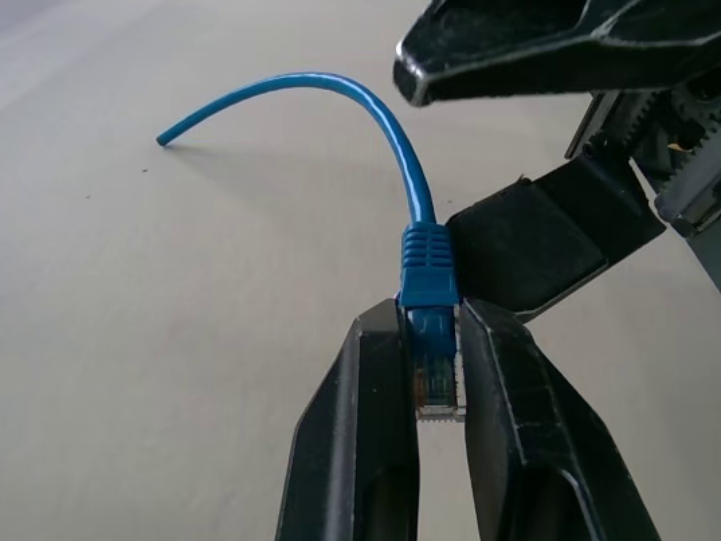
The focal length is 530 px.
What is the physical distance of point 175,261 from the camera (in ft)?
0.647

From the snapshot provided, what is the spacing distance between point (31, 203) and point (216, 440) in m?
0.140

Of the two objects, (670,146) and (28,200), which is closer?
(670,146)

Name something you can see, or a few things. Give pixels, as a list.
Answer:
- blue cable (419, 195)

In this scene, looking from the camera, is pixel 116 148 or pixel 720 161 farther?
pixel 116 148

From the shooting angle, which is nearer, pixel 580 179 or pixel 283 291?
pixel 580 179

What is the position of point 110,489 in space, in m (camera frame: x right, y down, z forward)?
(-0.061, 0.054, 0.129)

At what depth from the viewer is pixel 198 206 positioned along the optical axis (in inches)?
8.83

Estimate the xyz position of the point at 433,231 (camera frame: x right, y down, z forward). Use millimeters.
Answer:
(16, -9, 117)

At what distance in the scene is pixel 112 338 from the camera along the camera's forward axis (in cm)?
16.6

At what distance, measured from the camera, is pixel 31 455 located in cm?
13.4

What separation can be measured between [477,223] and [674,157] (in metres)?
0.044

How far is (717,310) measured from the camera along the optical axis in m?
0.201

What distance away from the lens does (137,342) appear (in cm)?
16.6

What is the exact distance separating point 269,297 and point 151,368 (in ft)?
0.151

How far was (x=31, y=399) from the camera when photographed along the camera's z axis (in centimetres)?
14.7

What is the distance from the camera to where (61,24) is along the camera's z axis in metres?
0.379

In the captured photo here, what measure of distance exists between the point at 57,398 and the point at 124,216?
0.291 feet
